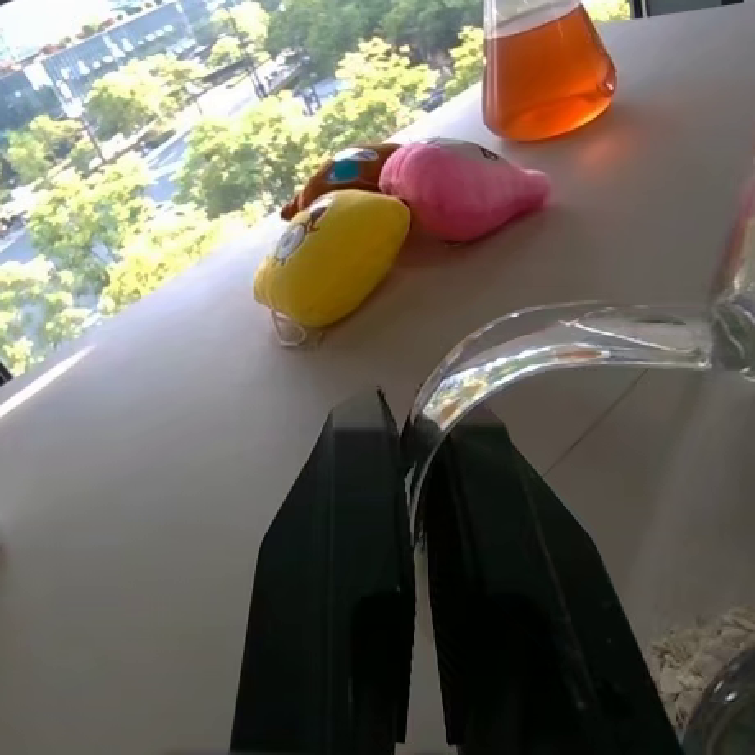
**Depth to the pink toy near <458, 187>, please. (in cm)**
It's about 35.3 cm away.

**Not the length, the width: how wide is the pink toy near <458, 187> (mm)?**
54 mm wide.

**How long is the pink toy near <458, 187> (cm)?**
8.2 cm, roughly.

